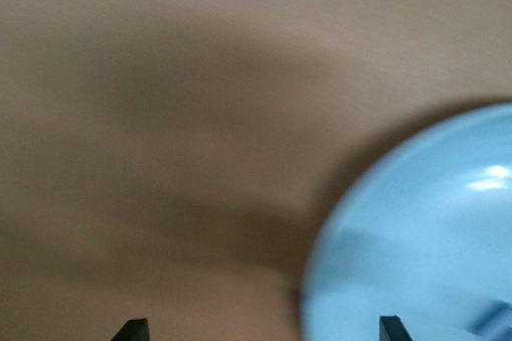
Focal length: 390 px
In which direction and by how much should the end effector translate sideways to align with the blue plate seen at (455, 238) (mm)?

93 millimeters to the right.

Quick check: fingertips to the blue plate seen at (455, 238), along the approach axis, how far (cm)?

3.1 centimeters.

